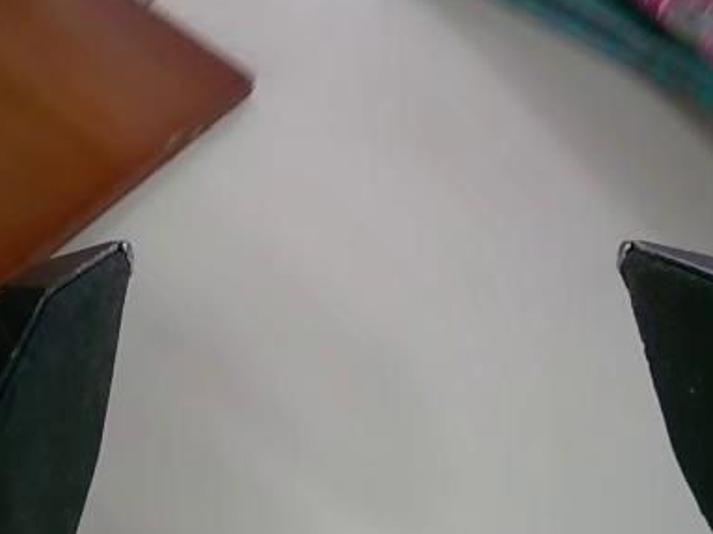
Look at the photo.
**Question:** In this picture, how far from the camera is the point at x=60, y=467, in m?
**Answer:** Approximately 0.074 m.

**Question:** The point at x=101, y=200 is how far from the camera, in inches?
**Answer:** Approximately 9.2 in.

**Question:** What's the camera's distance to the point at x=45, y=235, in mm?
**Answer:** Approximately 220 mm.

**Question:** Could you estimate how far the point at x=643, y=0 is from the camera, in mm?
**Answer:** Approximately 283 mm.

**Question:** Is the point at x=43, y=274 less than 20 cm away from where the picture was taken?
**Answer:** Yep.

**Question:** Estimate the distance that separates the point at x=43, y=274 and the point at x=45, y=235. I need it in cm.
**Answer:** Approximately 15.3 cm.

